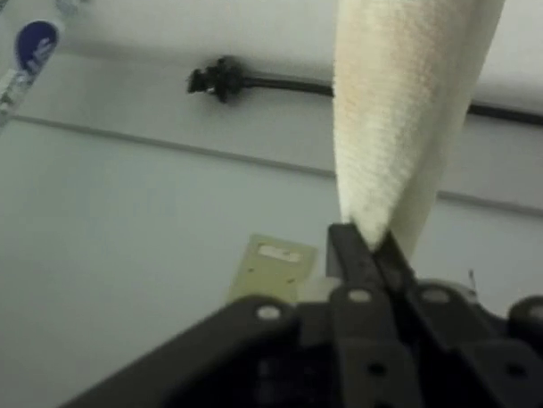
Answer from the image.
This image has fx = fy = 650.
Could you work out the distance between the surface at (x=38, y=329) and the surface at (x=488, y=283)?
Answer:
approximately 45.3 cm
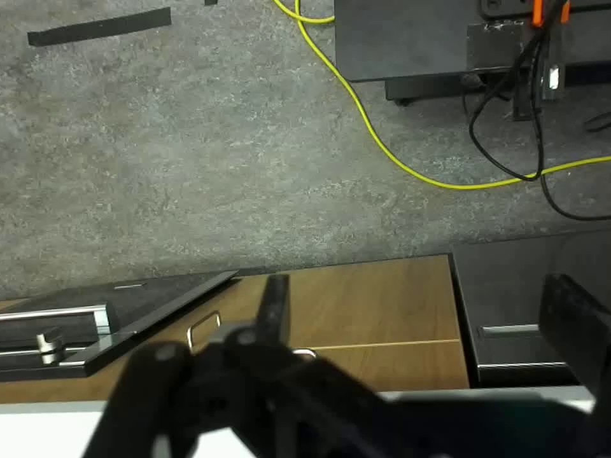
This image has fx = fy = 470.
Could you work out the distance between the surface at (x=163, y=374) and the surface at (x=39, y=147)?
Answer:
approximately 170.9 cm
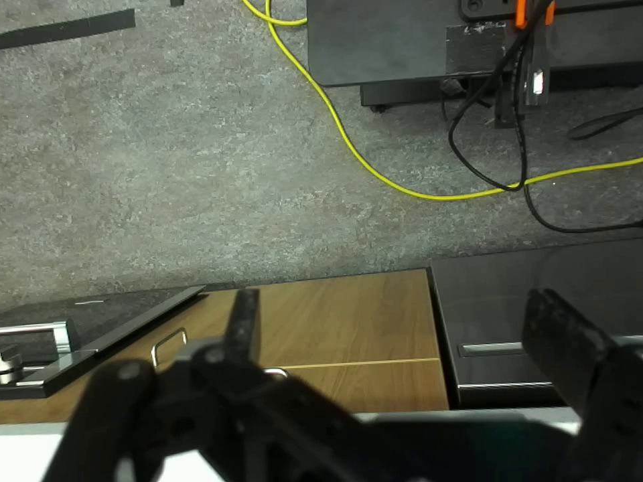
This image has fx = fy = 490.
Could you work out the distance between the surface at (x=203, y=190) and the surface at (x=360, y=316)?
Answer:
approximately 71.7 cm
